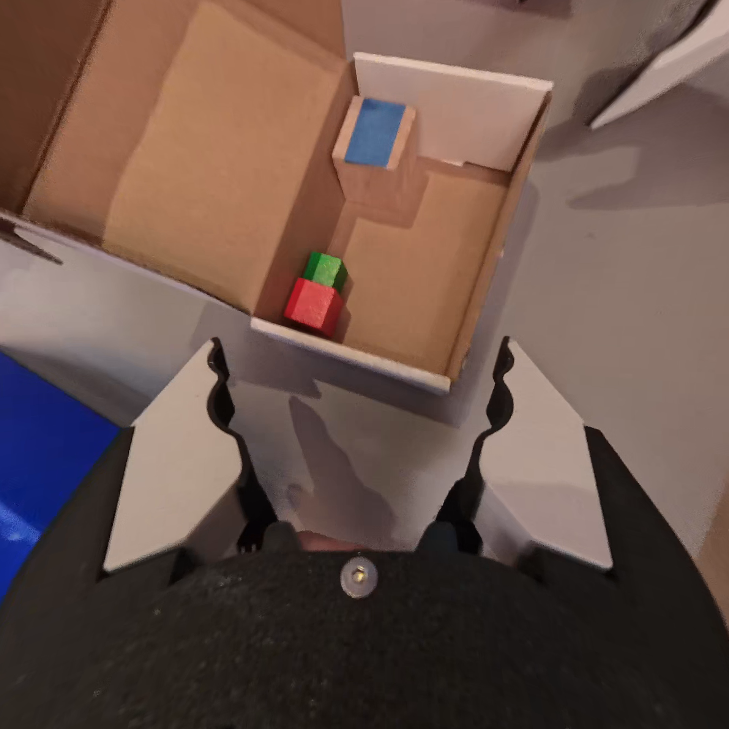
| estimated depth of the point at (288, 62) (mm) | 155 |
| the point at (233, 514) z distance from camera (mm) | 66 |
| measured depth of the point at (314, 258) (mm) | 187 |
